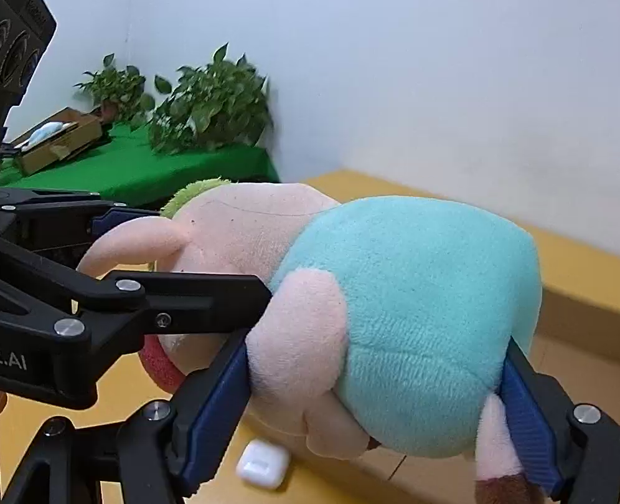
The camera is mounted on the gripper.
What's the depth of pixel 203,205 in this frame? Maybe 15.1 centimeters.
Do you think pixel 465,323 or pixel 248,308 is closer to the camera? Closer: pixel 465,323
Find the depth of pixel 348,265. Around 11.5 centimeters.
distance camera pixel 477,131 The depth is 85.8 centimeters.
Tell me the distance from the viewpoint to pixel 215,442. Maybe 8.2 centimeters.
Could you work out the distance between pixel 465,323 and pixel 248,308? My estimate is 6.7 centimeters.
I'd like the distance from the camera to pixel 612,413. Approximately 31.2 centimeters.
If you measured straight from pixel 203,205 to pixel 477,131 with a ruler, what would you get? approx 88.9 centimeters
